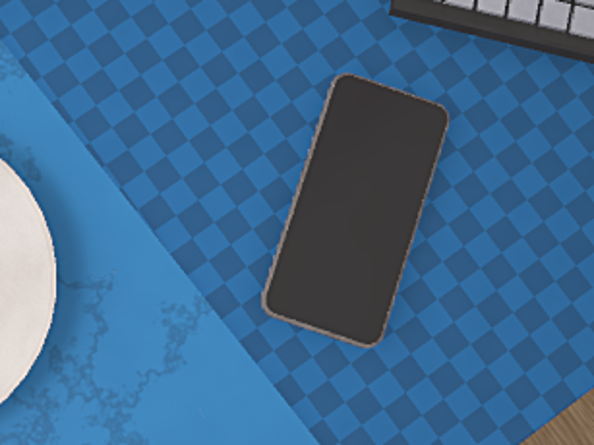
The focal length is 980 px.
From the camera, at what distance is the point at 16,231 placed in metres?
0.531

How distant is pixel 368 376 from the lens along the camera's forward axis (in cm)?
57.5

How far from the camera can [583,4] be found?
0.628m

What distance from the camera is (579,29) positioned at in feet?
2.038

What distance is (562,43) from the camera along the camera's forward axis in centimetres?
62.1
